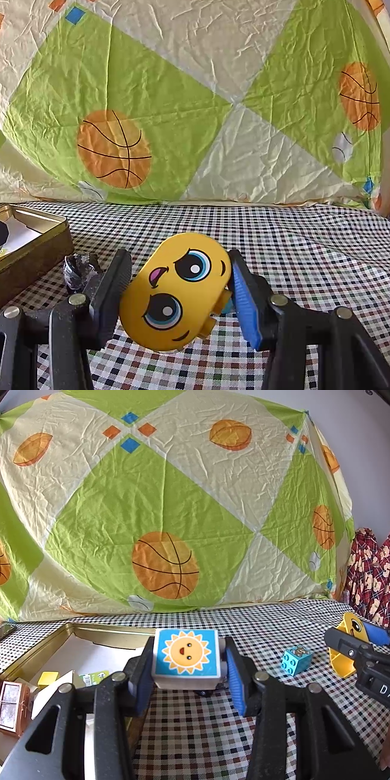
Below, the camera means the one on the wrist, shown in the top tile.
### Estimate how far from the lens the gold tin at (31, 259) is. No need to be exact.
0.23 m

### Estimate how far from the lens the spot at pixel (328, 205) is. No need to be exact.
0.45 m

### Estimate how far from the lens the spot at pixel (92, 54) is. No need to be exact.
0.36 m

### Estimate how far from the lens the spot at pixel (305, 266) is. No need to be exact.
0.28 m

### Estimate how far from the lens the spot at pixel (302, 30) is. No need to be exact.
0.35 m

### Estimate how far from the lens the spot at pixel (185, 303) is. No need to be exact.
0.09 m

